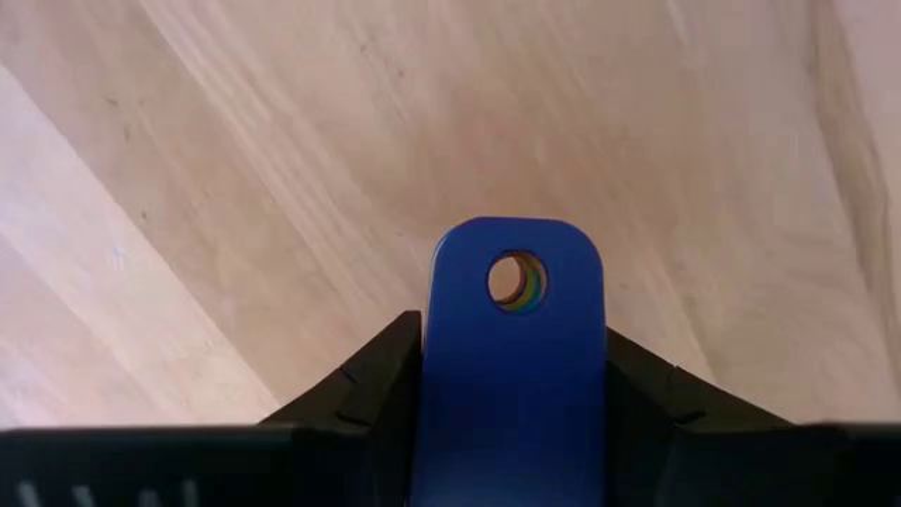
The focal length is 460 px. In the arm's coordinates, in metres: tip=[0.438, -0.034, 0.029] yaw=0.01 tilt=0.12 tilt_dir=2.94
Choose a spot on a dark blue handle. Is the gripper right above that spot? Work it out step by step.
Dark blue handle: pixel (465, 351)
Going straight down, the gripper lands at: (496, 337)
Error right in the picture ≈ -0.005 m
Error up in the picture ≈ 0.011 m (measured parallel to the ground, though from here the point appears below the landing spot)
Picture right, in the arm's axes = (cos(yaw), sin(yaw)) = (cos(0.01), sin(0.01)) = (1.000, 0.010)
Picture up, in the arm's axes = (-sin(yaw), cos(yaw)) = (-0.010, 1.000)
Move = error right * picture right + error up * picture up = -0.005 * (1.000, 0.010) + 0.011 * (-0.010, 1.000) = (-0.005, 0.011) m
New position = tip + move = (0.438, -0.034) + (-0.005, 0.011) = (0.433, -0.023) m
Distance to move = sqrt((-0.005)^2 + 0.011^2) = 0.012 m
Lined up (within 0.02 m)? 0.012 < 0.02, so yes
